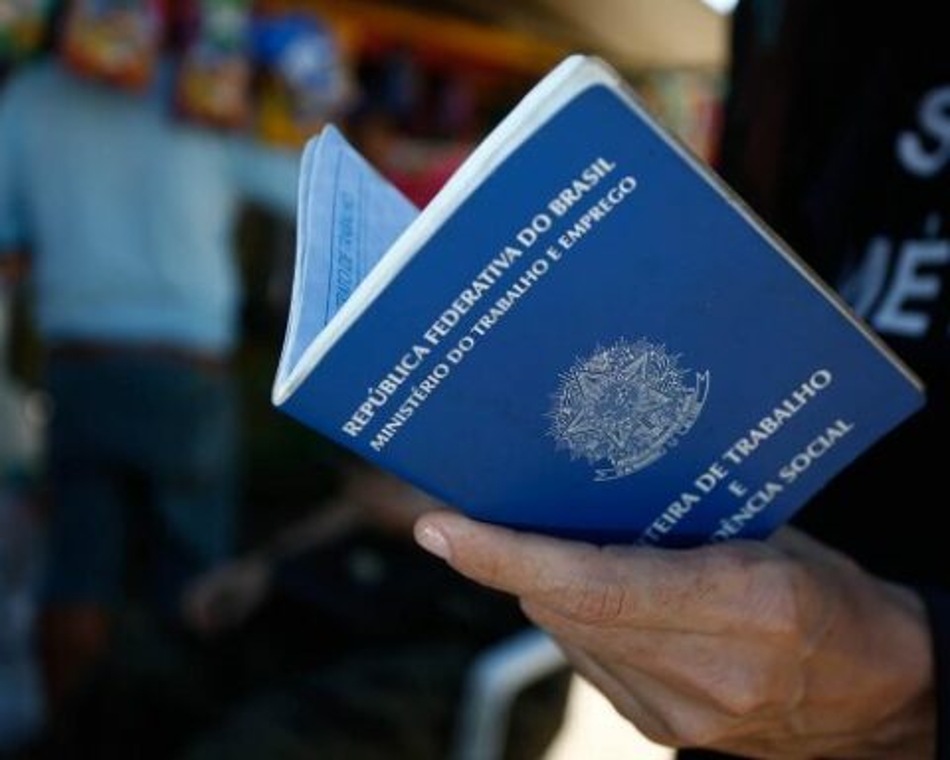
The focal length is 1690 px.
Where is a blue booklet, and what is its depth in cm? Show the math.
Position in the image: (576, 335)
Edges: (297, 258), (903, 418)
Apparent size = √((903 − 297)² + (418 − 258)²) = 627 px
Actual size ≈ 12.9 cm
Distance = focal length × actual size / apparent size = 1690 × 12.9 / 627 = 34.8 cm
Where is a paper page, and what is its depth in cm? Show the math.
Position in the image: (337, 234)
Edges: (289, 369), (359, 155)
Apparent size = √((359 − 289)² + (369 − 155)²) = 225 px
Actual size ≈ 4.9 cm
Distance = focal length × actual size / apparent size = 1690 × 4.9 / 225 = 36.8 cm
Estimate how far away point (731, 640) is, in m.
0.37
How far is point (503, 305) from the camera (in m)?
0.34
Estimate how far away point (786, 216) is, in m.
0.50
